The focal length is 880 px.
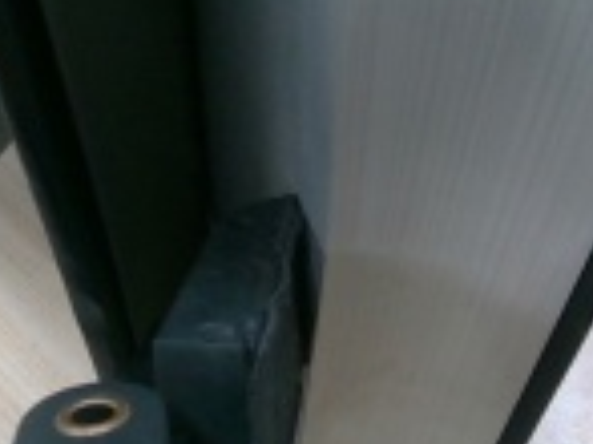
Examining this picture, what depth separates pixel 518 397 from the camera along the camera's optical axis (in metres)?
0.113

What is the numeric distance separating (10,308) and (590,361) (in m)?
0.158

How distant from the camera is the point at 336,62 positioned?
6.7 cm

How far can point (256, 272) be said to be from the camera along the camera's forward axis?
0.265ft

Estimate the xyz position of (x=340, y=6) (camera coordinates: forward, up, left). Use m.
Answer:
(0.063, 0.016, -0.003)

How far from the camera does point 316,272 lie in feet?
0.294

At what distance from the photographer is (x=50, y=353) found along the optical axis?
23.9cm

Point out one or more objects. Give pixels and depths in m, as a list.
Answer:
- white page block (478, 30): 0.064 m

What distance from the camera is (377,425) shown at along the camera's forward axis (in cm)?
12.3

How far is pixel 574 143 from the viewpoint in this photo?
2.87 inches

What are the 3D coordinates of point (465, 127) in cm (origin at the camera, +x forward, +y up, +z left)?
(7.2, 0.8, -1.4)

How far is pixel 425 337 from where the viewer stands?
0.097m
